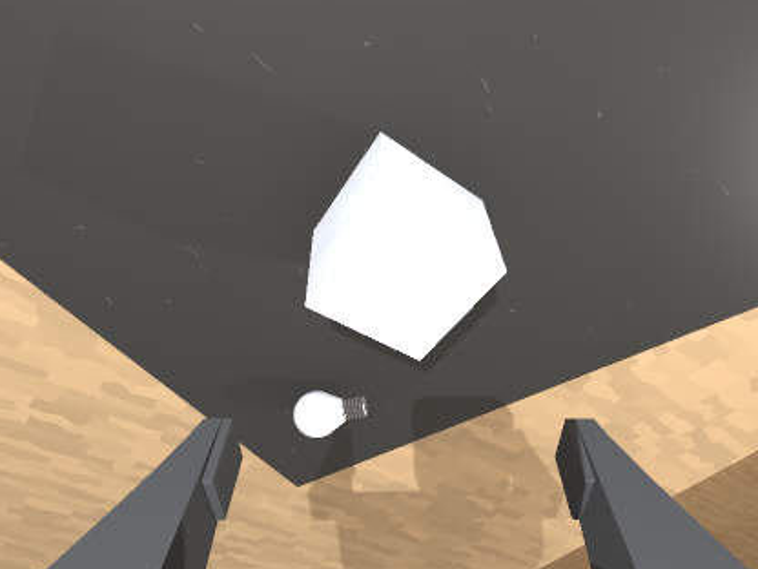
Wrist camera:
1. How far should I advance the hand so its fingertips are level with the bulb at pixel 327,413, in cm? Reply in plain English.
Depth-wise, along the approach, the bulb at pixel 327,413 lies in front of the fingers by 15.0 cm.
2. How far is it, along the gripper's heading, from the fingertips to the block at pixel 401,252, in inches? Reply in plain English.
Looking down the gripper's axis, the fingertips are behind the block at pixel 401,252 by 4.2 in.
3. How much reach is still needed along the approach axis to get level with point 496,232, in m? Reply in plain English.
To be level with point 496,232, the gripper must still advance 0.171 m.
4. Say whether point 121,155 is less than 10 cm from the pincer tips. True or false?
False.
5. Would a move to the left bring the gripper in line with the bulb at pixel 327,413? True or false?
True.
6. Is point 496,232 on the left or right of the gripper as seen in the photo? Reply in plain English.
Relative to my fingers, point 496,232 is on my right.
